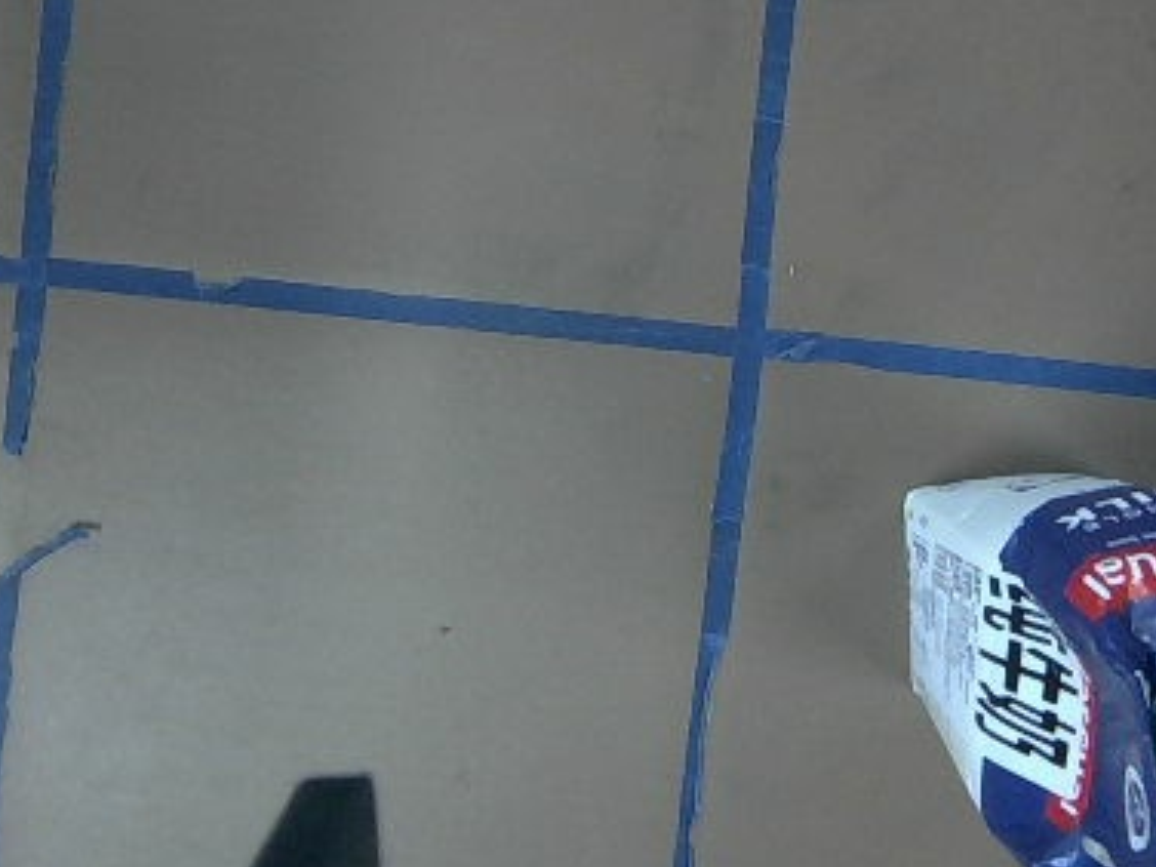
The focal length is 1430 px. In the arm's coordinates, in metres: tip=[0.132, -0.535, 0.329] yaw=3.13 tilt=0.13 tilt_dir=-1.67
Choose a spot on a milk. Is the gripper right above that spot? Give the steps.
Milk: at (1077, 699)
Going straight down, the gripper lands at: (726, 469)
Offset right in the picture: about 0.081 m
Offset up in the picture: about -0.042 m
Picture right, in the arm's axes = (cos(yaw), sin(yaw)) = (cos(3.13), sin(3.13)) = (-1.000, 0.012)
Picture up, in the arm's axes = (-sin(yaw), cos(yaw)) = (-0.012, -1.000)
Move = offset right * picture right + offset up * picture up = 0.081 * (-1.000, 0.012) + (-0.042) * (-0.012, -1.000) = (-0.080, 0.043) m
Goal = tip + move = (0.132, -0.535) + (-0.080, 0.043) = (0.052, -0.492) m
Distance to move = sqrt((-0.080)^2 + 0.043^2) = 0.091 m
Lined up (within 0.02 m)? 0.091 >= 0.02, so no
